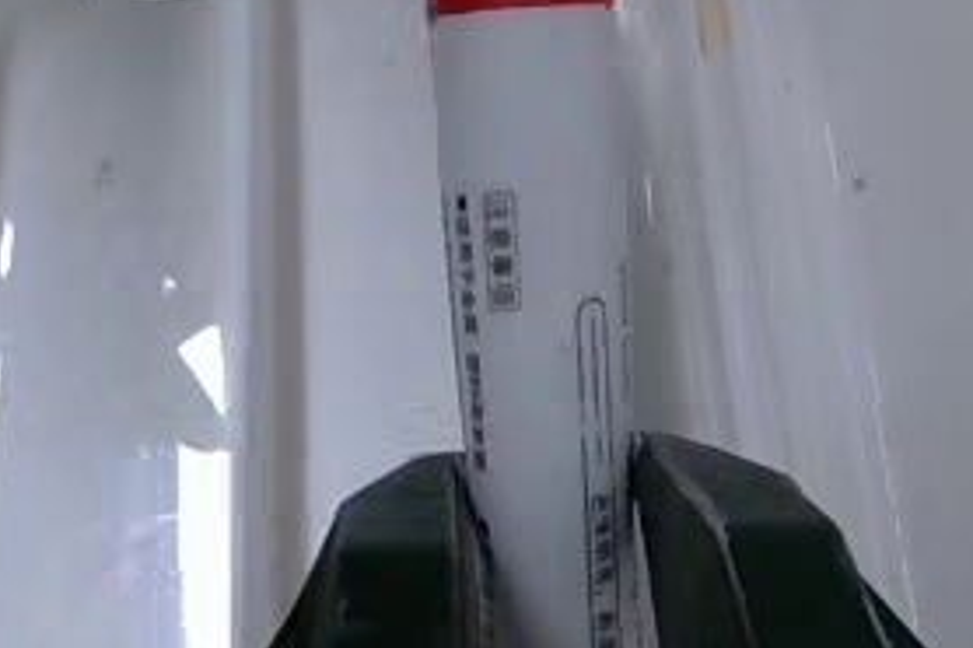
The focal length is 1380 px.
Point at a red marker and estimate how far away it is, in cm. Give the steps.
Position in the image: (533, 380)
Endpoints: (456, 358), (631, 348)
Size in the image = √((631 - 456)² + (358 - 348)²) = 175 px
Real size ≈ 1.2 cm
Distance = focal length × real size / size in the image = 1380 × 1.2 / 175 = 9.5 cm
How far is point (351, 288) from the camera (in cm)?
17.1
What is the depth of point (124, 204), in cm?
17.8
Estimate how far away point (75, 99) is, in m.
0.19
